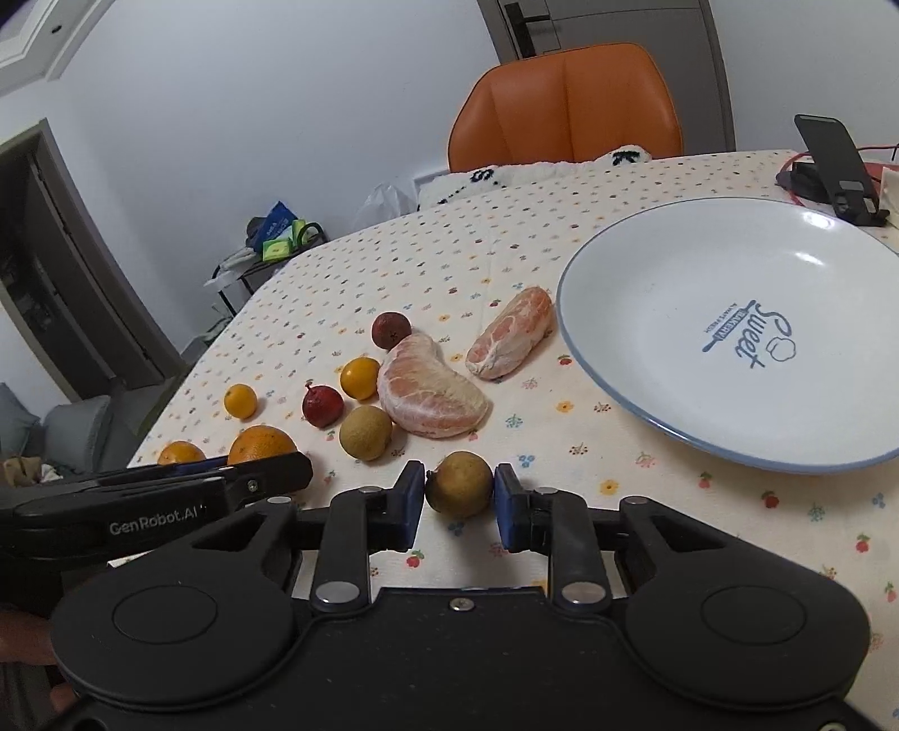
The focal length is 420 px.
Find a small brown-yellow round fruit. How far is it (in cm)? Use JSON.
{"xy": [459, 484], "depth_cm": 13.9}
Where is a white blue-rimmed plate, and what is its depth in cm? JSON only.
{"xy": [645, 315], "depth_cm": 21.4}
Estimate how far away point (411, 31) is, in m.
1.231
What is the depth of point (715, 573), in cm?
5.4
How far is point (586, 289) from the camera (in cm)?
20.8
